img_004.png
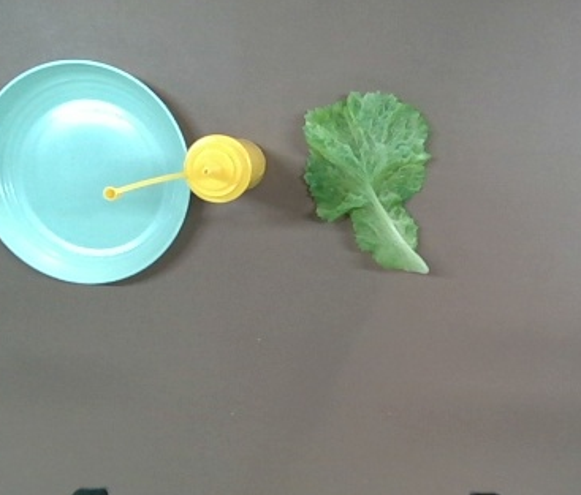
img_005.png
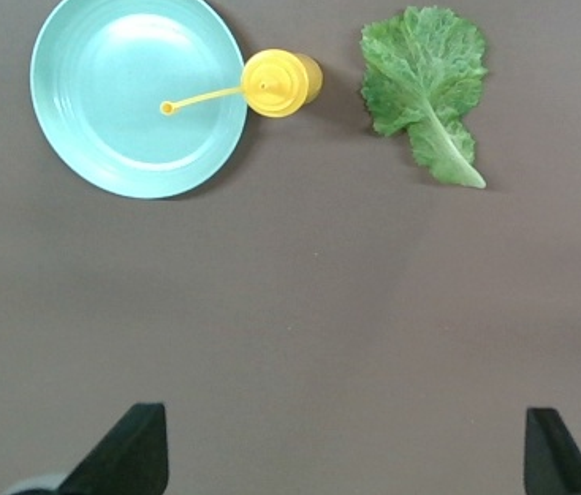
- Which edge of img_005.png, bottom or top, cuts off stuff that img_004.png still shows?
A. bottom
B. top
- B
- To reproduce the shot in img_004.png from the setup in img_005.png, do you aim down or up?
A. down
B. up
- B
